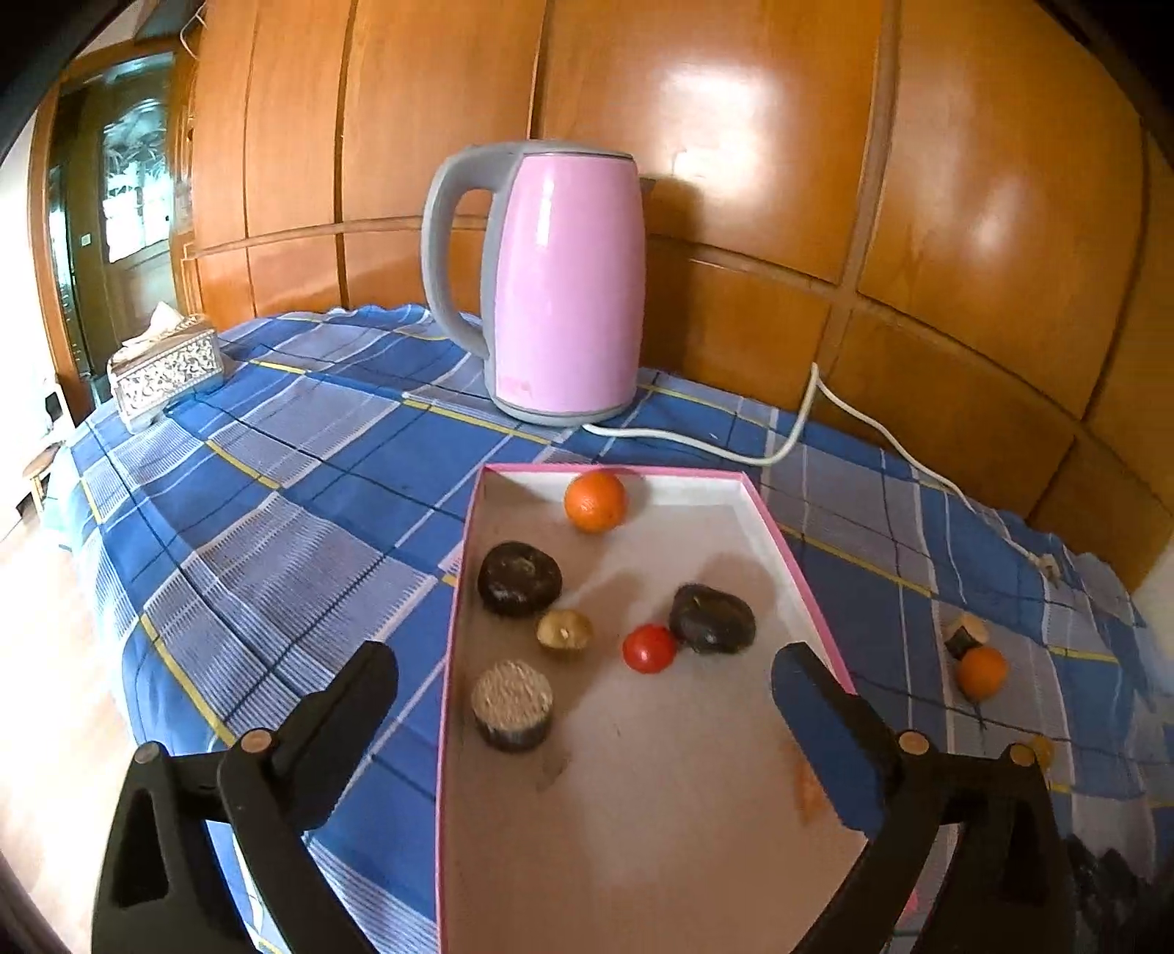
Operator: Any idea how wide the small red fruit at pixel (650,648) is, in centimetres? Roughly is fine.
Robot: approx. 3 centimetres
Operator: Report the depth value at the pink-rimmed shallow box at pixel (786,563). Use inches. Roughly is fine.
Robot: approx. 10 inches
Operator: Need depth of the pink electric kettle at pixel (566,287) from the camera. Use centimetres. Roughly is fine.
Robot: approx. 32 centimetres
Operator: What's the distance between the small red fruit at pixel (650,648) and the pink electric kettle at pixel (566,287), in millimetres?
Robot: approx. 268 millimetres
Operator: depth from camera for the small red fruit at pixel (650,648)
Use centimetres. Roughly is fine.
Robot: approx. 21 centimetres
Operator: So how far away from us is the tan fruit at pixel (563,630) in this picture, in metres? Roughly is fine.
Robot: approx. 0.21 metres
